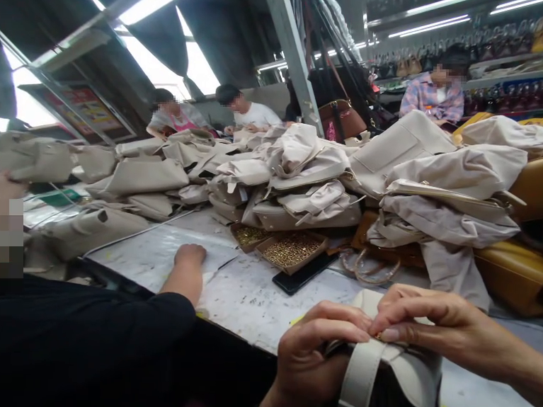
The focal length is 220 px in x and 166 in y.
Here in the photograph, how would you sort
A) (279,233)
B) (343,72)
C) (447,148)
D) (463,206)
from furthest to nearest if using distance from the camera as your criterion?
(343,72) > (279,233) > (447,148) > (463,206)

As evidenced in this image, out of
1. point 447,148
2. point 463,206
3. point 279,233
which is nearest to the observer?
point 463,206

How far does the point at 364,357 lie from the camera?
16.8 centimetres

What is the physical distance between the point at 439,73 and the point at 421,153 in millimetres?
1441

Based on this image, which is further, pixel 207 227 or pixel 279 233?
pixel 207 227

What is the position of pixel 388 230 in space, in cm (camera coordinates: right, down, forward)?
(23.4, 7.1, 40.4)

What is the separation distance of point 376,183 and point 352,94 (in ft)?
1.902

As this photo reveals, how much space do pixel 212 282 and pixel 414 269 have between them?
50.0cm

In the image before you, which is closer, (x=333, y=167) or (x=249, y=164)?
(x=333, y=167)

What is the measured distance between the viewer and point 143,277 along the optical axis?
0.748 metres

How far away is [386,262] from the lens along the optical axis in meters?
0.466

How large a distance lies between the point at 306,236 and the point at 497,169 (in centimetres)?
49.9

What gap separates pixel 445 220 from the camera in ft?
1.043

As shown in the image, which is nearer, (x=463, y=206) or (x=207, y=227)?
(x=463, y=206)

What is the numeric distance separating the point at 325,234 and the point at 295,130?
385mm

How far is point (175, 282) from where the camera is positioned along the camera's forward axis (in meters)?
0.593

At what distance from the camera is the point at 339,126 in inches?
33.57

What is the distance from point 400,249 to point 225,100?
1931mm

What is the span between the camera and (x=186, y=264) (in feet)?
2.108

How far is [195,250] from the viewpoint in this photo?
71.6 cm

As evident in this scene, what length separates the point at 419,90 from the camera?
1.379m

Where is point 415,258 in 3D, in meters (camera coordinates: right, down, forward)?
(0.305, 0.156, 0.416)

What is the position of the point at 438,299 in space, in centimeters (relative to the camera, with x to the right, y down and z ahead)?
(15.6, 12.1, 17.9)
